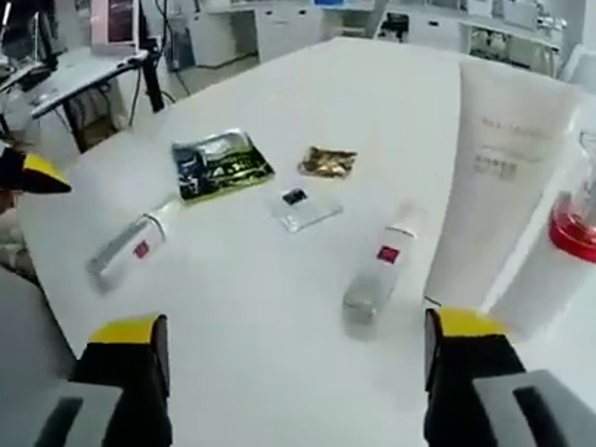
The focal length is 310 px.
What is the true 3D distance from the spot at <536, 286> to the tall tube at <500, 186> in mm? Say it as you would aloud.
Answer:
Sixty-three millimetres.
the depth at the spot at <272, 328> in mm? Say it as you would aloud.
Answer:
Two hundred thirty-two millimetres.
Estimate, in the real 3D scene, the distance from the spot at <272, 328> to the spot at <378, 320>. Measure in mm. Say it as you would aloud.
Answer:
Eighty-one millimetres.
The white tabletop at <270, 415> to the spot at <288, 390>, how far in mm? Say it as you would aloud.
Answer:
Twenty-two millimetres.
Of the spot at <244, 16> and the white tabletop at <270, 415>, which is a longer way from the camera?
Answer:
The spot at <244, 16>.
